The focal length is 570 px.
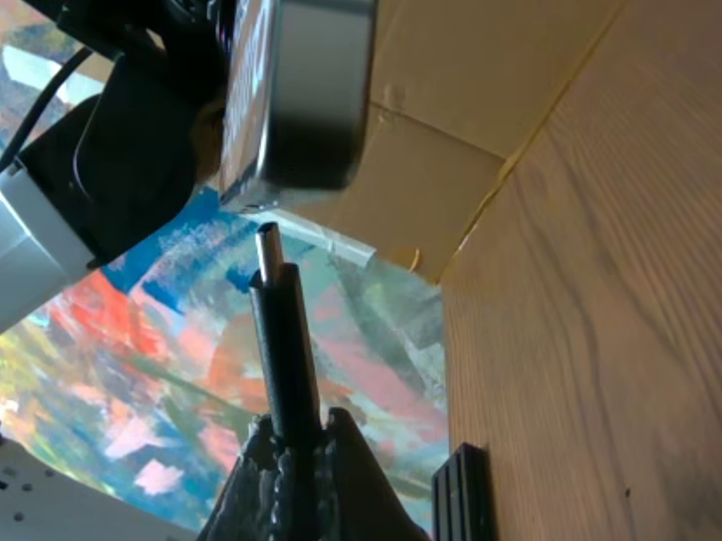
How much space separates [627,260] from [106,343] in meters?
0.90

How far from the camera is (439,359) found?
0.95 meters

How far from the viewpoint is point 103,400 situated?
1098 millimetres

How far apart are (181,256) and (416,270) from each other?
0.38 meters

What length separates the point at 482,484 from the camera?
492mm

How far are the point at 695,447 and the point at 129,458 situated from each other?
1135 mm

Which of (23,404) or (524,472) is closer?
(524,472)

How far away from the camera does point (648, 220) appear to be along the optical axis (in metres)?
0.44

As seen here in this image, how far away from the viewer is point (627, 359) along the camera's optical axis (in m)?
0.40

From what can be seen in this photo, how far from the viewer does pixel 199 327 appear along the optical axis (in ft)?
3.19

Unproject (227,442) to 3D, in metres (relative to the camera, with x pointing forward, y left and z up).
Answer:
(1.116, 0.270, -0.345)

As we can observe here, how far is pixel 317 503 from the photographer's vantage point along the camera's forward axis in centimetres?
6.9

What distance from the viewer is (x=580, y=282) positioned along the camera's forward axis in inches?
19.19

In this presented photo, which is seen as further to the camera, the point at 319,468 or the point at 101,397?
the point at 101,397

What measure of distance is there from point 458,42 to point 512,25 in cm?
6.0

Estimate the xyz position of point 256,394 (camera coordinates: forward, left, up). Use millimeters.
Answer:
(1038, 195, -229)

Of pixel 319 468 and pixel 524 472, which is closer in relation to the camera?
pixel 319 468
